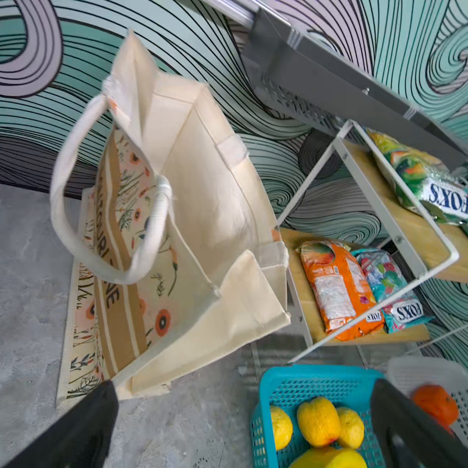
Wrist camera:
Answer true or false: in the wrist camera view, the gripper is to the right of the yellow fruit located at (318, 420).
False
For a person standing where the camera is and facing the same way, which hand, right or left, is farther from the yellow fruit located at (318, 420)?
Left
